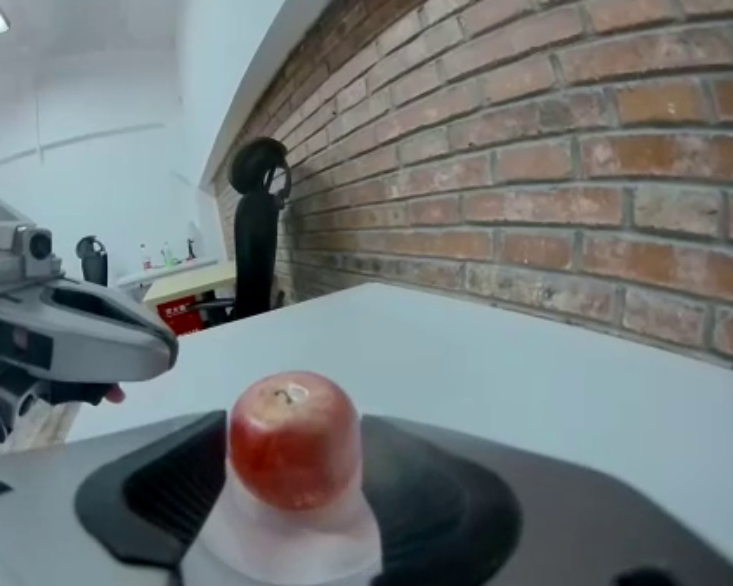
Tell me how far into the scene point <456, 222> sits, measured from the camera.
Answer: 447 millimetres
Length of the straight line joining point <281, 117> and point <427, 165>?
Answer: 636 millimetres
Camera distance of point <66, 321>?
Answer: 68 millimetres
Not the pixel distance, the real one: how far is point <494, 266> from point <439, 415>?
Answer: 271 millimetres
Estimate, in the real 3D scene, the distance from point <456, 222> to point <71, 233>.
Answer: 2515 millimetres
